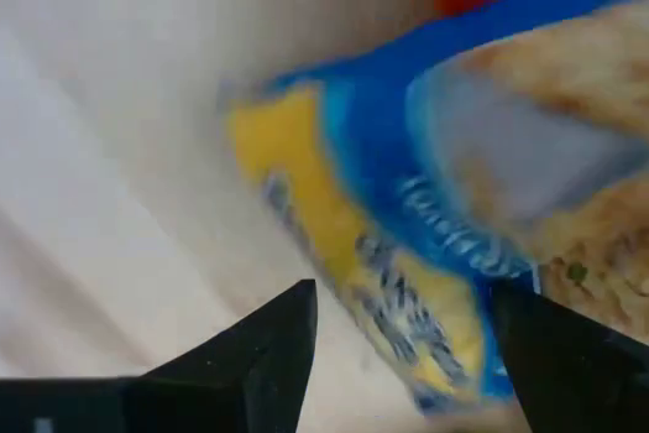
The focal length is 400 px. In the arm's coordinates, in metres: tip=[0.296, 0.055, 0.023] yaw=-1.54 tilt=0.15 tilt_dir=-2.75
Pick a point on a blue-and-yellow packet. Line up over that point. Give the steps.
Blue-and-yellow packet: at (474, 210)
Spot straight below the gripper: (411, 292)
Gap right in the image ≈ 0.015 m
Gap up in the image ≈ 0.024 m
Image right, in the arm's axes = (cos(yaw), sin(yaw)) = (cos(-1.54), sin(-1.54)) = (0.031, -1.000)
Image up, in the arm's axes = (-sin(yaw), cos(yaw)) = (1.000, 0.031)
Move = gap right × image right + gap up × image up = 0.015 × (0.031, -1.000) + 0.024 × (1.000, 0.031) = (0.024, -0.014) m
New position = tip + move = (0.296, 0.055) + (0.024, -0.014) = (0.320, 0.041) m
Distance to move = √(0.024² + (-0.014)²) = 0.028 m
Lined up before the move (within 0.02 m)? 0.028 ≥ 0.02, so no
